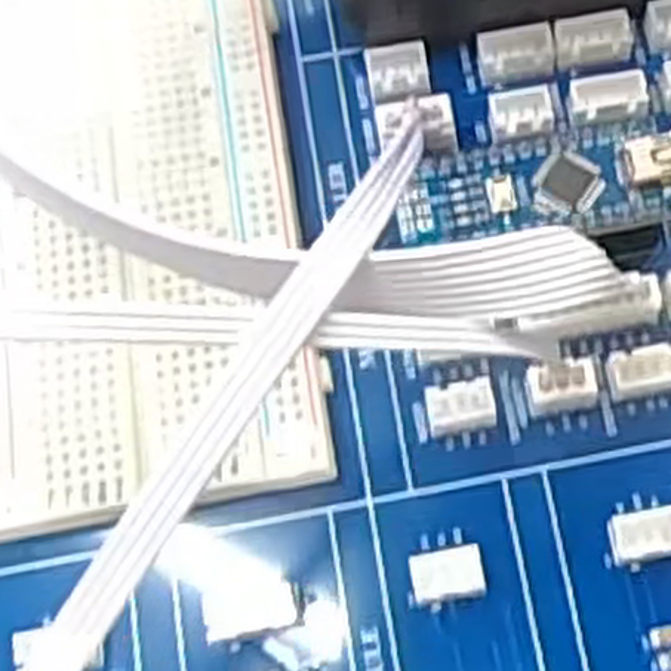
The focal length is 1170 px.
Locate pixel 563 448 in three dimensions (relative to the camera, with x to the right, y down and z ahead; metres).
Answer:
(0.036, 0.018, 0.183)

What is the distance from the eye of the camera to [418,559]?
177 millimetres

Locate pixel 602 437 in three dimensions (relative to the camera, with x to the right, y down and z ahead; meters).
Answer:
(0.042, 0.016, 0.183)

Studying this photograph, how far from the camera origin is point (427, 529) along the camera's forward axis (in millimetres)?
182

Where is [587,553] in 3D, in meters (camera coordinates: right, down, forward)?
(0.039, 0.033, 0.179)

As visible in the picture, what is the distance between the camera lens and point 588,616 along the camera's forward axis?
6.96 inches

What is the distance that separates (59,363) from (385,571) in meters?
0.059

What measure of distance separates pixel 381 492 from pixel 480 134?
0.064 metres

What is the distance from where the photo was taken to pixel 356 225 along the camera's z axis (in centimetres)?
14.6

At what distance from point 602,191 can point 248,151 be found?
0.058m

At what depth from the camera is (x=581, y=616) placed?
177 mm

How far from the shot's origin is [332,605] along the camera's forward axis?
180 millimetres

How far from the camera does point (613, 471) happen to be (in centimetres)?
18.2

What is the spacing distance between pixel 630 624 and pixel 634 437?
2.8 cm

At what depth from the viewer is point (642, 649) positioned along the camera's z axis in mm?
174

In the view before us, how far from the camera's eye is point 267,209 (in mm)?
191

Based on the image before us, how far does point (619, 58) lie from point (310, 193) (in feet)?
0.194
